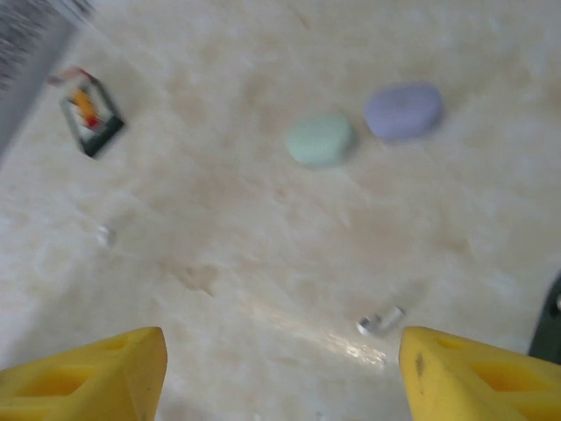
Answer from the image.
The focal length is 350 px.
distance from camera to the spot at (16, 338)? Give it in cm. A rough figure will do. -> 41 centimetres
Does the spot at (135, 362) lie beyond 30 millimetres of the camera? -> Yes
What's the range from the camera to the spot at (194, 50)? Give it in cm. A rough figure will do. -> 47 centimetres
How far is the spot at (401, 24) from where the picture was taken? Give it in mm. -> 335 millimetres
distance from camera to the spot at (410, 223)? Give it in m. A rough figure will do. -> 0.26 metres
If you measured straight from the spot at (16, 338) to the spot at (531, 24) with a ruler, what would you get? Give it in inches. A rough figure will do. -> 24 inches
